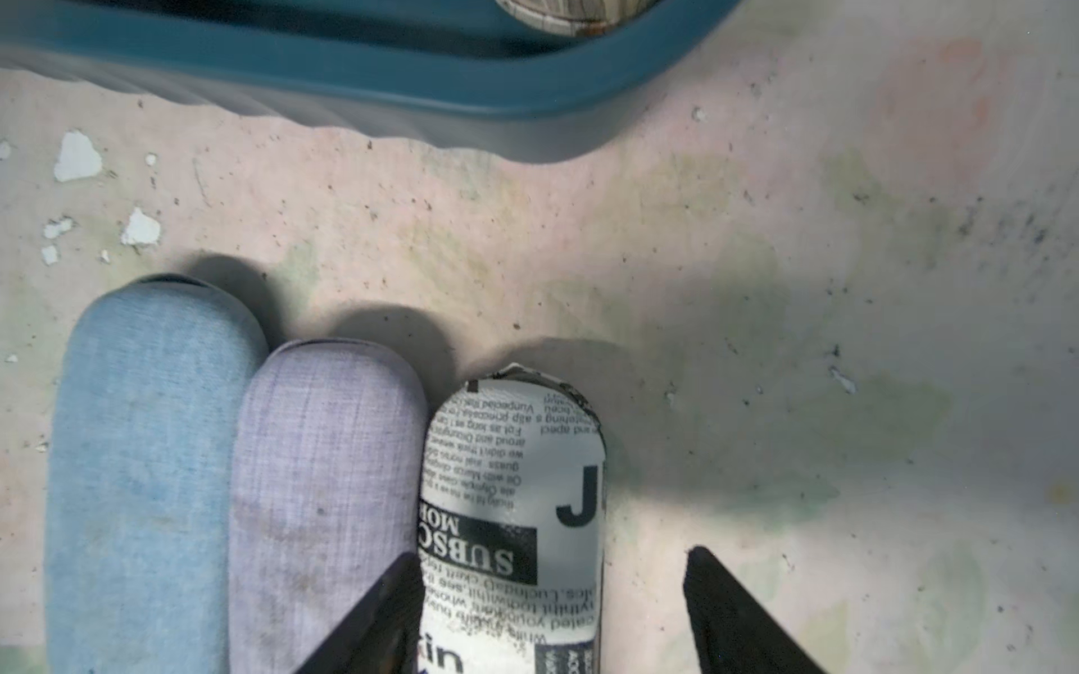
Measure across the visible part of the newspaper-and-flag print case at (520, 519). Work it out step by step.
Real size: about 5.6 cm
Opposite edges: (417, 517), (602, 522)
Size in the image = sqrt((602 - 417)^2 + (522 - 517)^2) = 185 px
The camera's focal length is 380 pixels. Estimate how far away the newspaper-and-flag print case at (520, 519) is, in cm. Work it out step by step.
Distance = focal length * real size / size in the image = 380 * 5.6 / 185 = 11.5 cm
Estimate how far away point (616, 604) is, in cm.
14.5
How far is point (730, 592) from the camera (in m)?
0.075
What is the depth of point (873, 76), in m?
0.123
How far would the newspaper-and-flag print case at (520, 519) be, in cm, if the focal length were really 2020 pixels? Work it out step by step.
Distance = focal length * real size / size in the image = 2020 * 5.6 / 185 = 61.1 cm
